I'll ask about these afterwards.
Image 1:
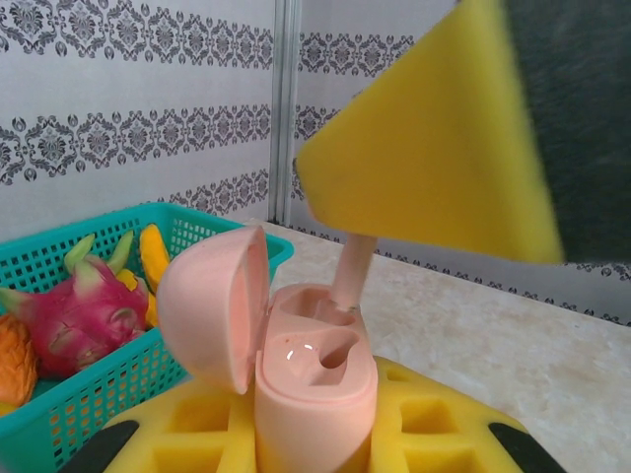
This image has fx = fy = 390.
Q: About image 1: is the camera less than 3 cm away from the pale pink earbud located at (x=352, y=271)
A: No.
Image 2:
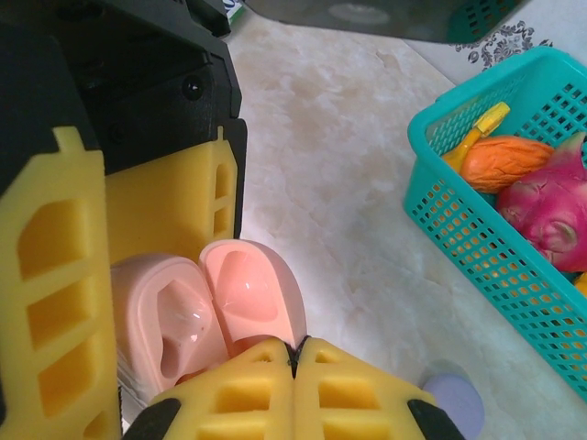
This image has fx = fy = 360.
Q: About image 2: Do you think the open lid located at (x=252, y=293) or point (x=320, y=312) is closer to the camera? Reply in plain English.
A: Between the open lid located at (x=252, y=293) and point (x=320, y=312), the one closer to the camera is the open lid located at (x=252, y=293).
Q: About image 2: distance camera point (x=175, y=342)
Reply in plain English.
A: Measured from the camera, point (x=175, y=342) is 8.0 cm away.
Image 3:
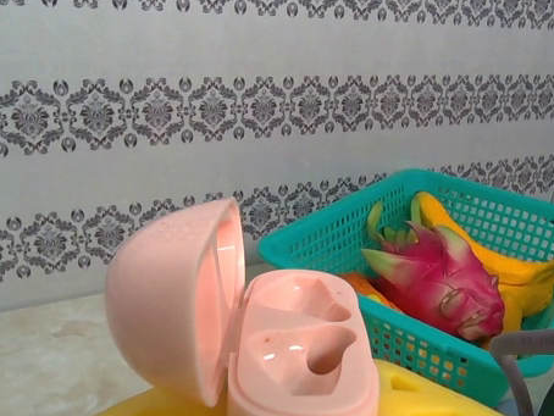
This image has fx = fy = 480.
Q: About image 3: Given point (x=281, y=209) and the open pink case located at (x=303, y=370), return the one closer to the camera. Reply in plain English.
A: Between point (x=281, y=209) and the open pink case located at (x=303, y=370), the one more in the foreground is the open pink case located at (x=303, y=370).
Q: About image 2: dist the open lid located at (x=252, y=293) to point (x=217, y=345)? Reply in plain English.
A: The actual distance between the open lid located at (x=252, y=293) and point (x=217, y=345) is close to 1.5 cm.
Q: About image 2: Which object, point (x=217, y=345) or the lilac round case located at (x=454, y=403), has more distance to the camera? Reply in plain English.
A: Between point (x=217, y=345) and the lilac round case located at (x=454, y=403), the more distant from the lens is the lilac round case located at (x=454, y=403).
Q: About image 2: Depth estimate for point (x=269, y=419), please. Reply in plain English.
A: The estimated depth of point (x=269, y=419) from the camera is 5.7 cm.
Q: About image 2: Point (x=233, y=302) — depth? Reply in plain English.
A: Point (x=233, y=302) lies at roughly 8.8 cm from the camera.
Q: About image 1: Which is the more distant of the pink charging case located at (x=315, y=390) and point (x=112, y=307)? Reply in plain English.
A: Out of the pink charging case located at (x=315, y=390) and point (x=112, y=307), the one further from the camera is point (x=112, y=307).
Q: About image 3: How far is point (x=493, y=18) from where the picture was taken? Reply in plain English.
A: Looking through the camera, point (x=493, y=18) is about 64.1 cm away.
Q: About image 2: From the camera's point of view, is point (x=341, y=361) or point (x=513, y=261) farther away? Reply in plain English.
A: Out of point (x=513, y=261) and point (x=341, y=361), the one further from the camera is point (x=513, y=261).
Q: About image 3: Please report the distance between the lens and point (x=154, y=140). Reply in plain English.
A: Point (x=154, y=140) is at a depth of 51.9 cm.
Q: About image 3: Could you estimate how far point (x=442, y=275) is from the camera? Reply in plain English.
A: From where the picture was taken, point (x=442, y=275) is about 44.7 cm away.
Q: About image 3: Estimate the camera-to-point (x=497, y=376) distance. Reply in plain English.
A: The camera sees point (x=497, y=376) at a depth of 33.0 cm.
